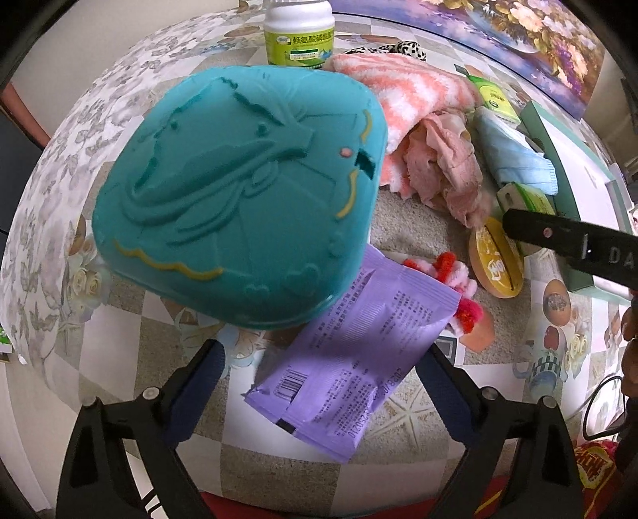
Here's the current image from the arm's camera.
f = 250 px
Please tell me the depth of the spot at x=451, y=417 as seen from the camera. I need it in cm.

6.9 cm

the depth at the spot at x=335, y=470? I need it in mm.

105 mm

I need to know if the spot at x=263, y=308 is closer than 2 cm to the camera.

Nope

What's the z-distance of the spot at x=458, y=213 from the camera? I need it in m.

0.123 m

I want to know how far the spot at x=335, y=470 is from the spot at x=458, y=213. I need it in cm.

16.4 cm

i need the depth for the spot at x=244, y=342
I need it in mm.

124 mm

